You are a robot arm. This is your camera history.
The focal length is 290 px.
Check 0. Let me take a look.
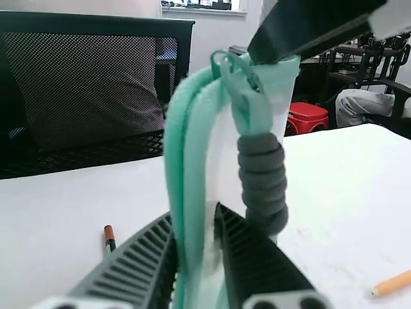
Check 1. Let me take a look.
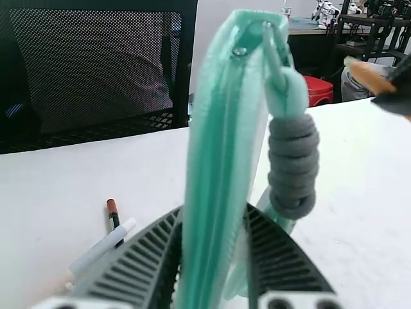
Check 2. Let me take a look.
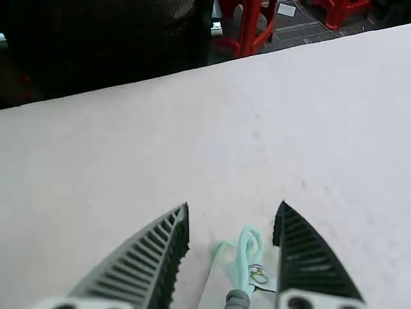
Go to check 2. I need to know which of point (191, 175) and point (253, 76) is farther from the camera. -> It would be point (253, 76).
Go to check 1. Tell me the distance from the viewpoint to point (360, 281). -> Somewhere near 0.303 m.
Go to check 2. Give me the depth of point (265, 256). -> Around 0.342 m.
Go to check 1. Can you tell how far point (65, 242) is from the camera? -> I'd estimate 0.273 m.
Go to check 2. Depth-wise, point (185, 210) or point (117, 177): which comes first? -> Point (185, 210) is nearer.
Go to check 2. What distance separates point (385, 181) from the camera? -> Somewhere near 0.392 m.
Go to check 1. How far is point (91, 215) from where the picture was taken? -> The camera is 0.304 m from point (91, 215).
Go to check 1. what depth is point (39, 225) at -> I'd say 0.288 m.
